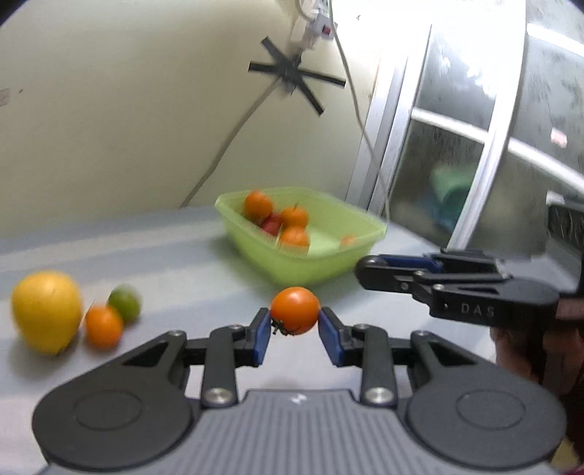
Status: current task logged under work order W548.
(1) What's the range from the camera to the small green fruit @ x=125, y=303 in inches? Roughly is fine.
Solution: about 7 in
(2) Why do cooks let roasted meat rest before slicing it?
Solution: So it keeps its juices.
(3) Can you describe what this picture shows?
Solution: A black gripper holds a small round orange item above a pale table, with a green container of similar items behind it and a few round yellow, orange and green items to the left.
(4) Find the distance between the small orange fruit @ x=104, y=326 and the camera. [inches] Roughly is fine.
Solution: about 6 in
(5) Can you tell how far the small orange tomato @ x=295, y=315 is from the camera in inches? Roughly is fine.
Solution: about 5 in
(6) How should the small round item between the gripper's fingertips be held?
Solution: Gently, without squeezing hard.
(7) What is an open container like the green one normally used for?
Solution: Holding fruit or other small items.
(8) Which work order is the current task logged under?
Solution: W548
